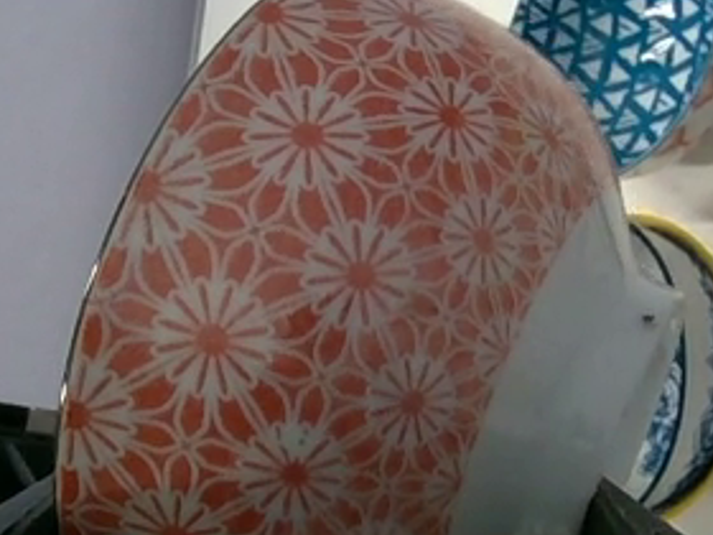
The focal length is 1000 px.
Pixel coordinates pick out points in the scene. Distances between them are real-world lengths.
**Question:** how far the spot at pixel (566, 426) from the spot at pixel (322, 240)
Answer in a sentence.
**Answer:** That's roughly 0.040 m.

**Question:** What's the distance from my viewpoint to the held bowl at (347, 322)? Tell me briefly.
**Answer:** Roughly 0.111 m from the viewpoint.

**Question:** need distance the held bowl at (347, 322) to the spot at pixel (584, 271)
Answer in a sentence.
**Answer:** They're about 0.034 m apart.

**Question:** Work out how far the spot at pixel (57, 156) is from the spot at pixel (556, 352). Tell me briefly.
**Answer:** Roughly 0.858 m in a straight line.

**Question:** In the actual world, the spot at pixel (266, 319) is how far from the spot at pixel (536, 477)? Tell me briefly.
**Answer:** Around 0.041 m.

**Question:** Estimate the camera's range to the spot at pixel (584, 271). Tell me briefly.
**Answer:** Approximately 0.126 m.

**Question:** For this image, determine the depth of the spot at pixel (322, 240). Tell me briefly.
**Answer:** Somewhere near 0.112 m.

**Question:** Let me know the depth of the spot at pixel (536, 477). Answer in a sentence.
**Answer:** I'd say 0.124 m.

